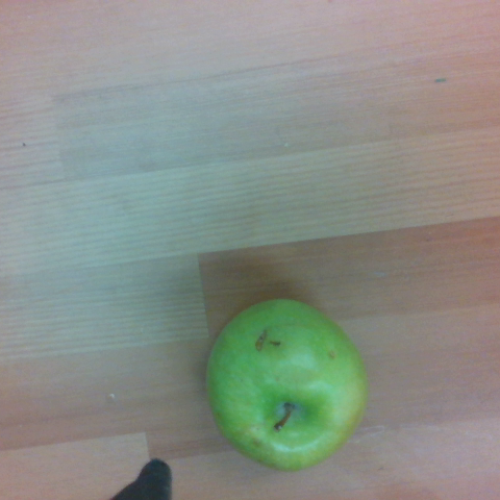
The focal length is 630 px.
**Question:** Tell me how wide the yellow-green apple is. Answer in a sentence.
**Answer:** It measures about 6.6 centimetres.

